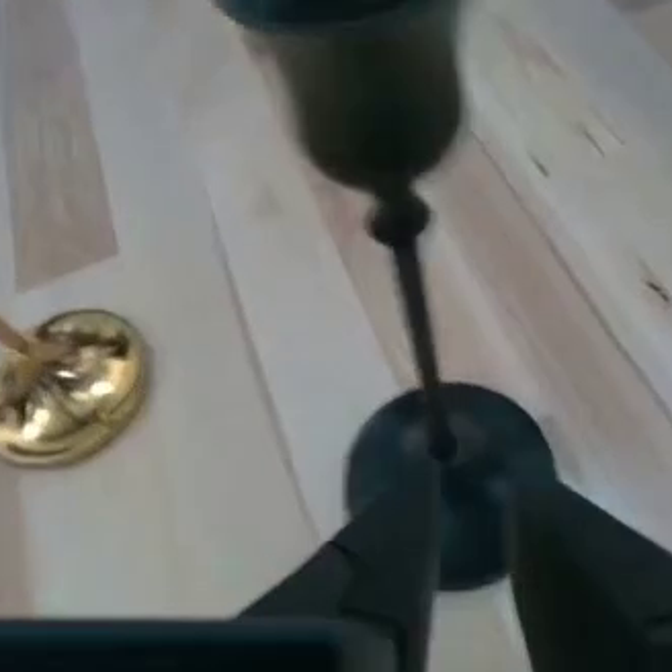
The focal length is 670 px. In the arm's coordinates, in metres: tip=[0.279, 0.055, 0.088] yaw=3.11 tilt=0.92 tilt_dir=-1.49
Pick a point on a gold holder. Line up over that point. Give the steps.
Gold holder: at (64, 396)
Going straight down, the gripper lands at: (494, 614)
Gap right in the image ≈ -0.151 m
Gap up in the image ≈ 0.077 m
Image right, in the arm's axes = (cos(yaw), sin(yaw)) = (cos(3.11), sin(3.11)) = (-1.000, 0.032)
Image up, in the arm's axes = (-sin(yaw), cos(yaw)) = (-0.032, -1.000)
Move = gap right · image right + gap up · image up = -0.151 · (-1.000, 0.032) + 0.077 · (-0.032, -1.000) = (0.149, -0.082) m
Target = tip + move = (0.279, 0.055) + (0.149, -0.082) = (0.428, -0.027) m
Length of the move = √(0.149² + (-0.082)²) = 0.170 m
Lined up before moving (within 0.02 m)? 0.170 ≥ 0.02, so no
